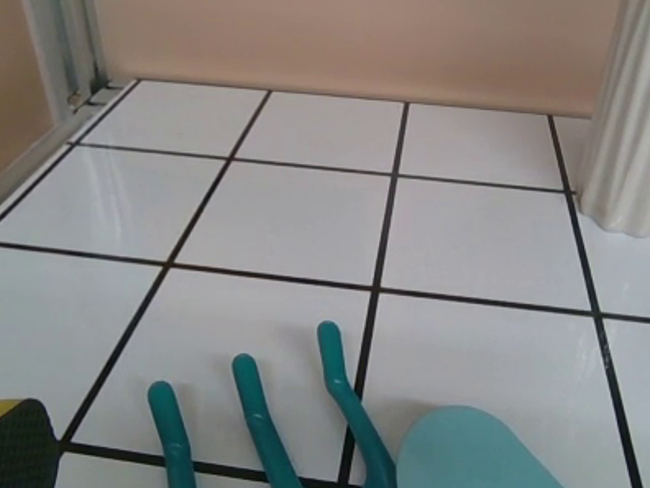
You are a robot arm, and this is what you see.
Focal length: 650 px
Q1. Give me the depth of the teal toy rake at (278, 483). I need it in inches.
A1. 8.5 in

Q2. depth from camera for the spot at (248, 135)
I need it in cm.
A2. 41.5 cm

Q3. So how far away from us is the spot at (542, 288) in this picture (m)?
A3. 0.300 m

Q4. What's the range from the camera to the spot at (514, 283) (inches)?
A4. 12.0 in

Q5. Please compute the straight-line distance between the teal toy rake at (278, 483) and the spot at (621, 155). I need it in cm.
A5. 22.1 cm

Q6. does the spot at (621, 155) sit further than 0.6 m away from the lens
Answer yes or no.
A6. no

